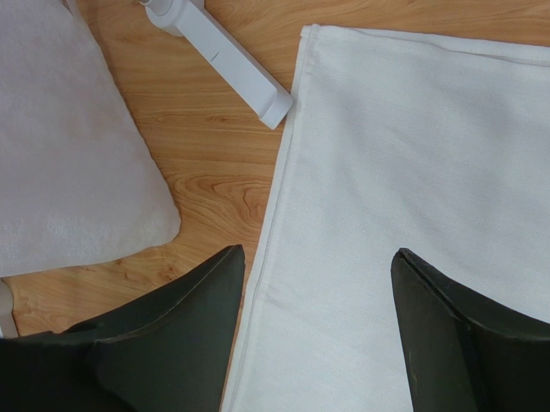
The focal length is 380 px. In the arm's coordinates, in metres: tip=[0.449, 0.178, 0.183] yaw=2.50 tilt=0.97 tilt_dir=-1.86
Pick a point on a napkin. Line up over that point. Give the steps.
Napkin: pixel (493, 176)
Going straight down, the gripper lands at: (412, 232)
Offset right in the image ≈ 0.057 m
Offset up in the image ≈ 0.040 m
Image right, in the arm's axes = (cos(yaw), sin(yaw)) = (cos(2.50), sin(2.50)) = (-0.801, 0.598)
Image up, in the arm's axes = (-sin(yaw), cos(yaw)) = (-0.598, -0.801)
Move = offset right · image right + offset up · image up = 0.057 · (-0.801, 0.598) + 0.040 · (-0.598, -0.801) = (-0.070, 0.002) m
Goal = tip + move = (0.449, 0.178) + (-0.070, 0.002) = (0.379, 0.180) m
Distance to move = √((-0.070)² + 0.002²) = 0.070 m
Lined up already (within 0.02 m)? 0.070 ≥ 0.02, so no
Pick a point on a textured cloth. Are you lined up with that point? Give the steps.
Textured cloth: pixel (33, 150)
Going straight down, the gripper lands at: (412, 232)
Offset right in the image ≈ -0.288 m
Offset up in the image ≈ 0.072 m
Image right, in the arm's axes = (cos(yaw), sin(yaw)) = (cos(2.50), sin(2.50)) = (-0.801, 0.598)
Image up, in the arm's axes = (-sin(yaw), cos(yaw)) = (-0.598, -0.801)
Move = offset right · image right + offset up · image up = -0.288 · (-0.801, 0.598) + 0.072 · (-0.598, -0.801) = (0.188, -0.230) m
Goal = tip + move = (0.449, 0.178) + (0.188, -0.230) = (0.637, -0.052) m
Distance to move = √(0.188² + (-0.230)²) = 0.297 m
Lined up (within 0.02 m)? 0.297 ≥ 0.02, so no
